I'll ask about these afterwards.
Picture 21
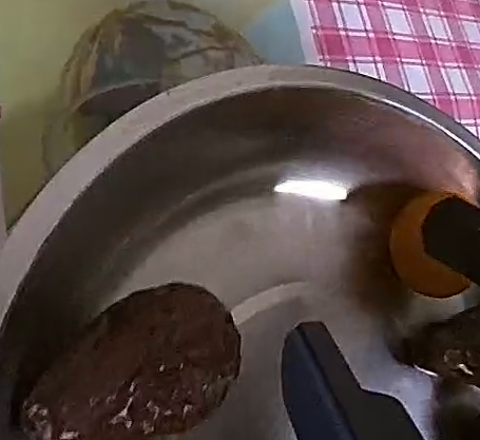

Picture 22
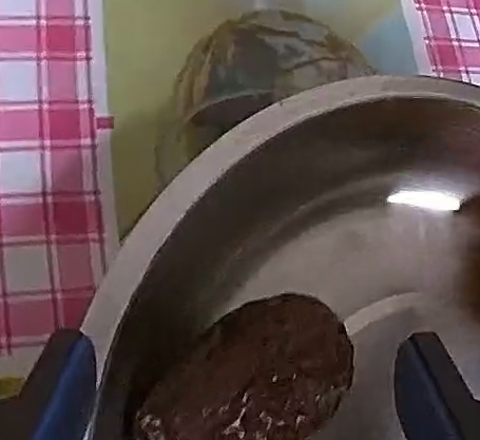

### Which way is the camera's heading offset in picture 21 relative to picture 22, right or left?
Right

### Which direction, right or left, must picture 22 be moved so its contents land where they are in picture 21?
Left

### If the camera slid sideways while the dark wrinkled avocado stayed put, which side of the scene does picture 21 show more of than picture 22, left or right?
Right

